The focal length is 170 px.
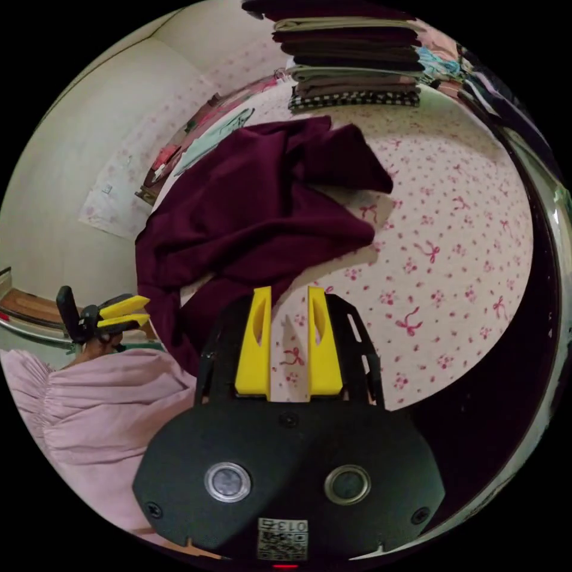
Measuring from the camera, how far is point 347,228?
0.180m

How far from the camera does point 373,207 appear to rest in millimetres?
190

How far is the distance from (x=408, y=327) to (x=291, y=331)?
136 mm

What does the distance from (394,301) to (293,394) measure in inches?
6.31

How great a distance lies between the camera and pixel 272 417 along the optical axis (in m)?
0.044

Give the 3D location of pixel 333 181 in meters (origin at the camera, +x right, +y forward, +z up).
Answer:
(0.064, 0.195, 0.140)

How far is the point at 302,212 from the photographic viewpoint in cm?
22.1

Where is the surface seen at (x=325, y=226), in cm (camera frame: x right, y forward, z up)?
(4.6, 18.6, 6.9)

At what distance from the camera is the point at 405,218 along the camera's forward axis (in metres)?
0.169

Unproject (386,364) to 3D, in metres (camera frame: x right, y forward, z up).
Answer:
(0.107, 0.148, -0.083)

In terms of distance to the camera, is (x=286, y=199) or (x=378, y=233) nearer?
(x=378, y=233)

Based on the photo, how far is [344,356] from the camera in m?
0.071

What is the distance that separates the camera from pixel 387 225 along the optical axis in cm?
17.7

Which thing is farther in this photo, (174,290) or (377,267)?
(174,290)

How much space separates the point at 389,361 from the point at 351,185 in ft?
0.694

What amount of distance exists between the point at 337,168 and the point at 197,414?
24.2 centimetres

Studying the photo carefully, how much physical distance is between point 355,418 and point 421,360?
154 mm

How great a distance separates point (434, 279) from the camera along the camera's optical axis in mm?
142

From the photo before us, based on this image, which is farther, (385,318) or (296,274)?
(296,274)

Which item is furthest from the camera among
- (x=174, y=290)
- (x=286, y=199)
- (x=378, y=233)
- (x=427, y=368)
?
(x=174, y=290)

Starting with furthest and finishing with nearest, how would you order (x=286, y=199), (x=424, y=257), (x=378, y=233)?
(x=286, y=199)
(x=378, y=233)
(x=424, y=257)

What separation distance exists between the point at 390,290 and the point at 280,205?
180 mm

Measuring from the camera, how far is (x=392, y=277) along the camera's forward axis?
6.49 inches
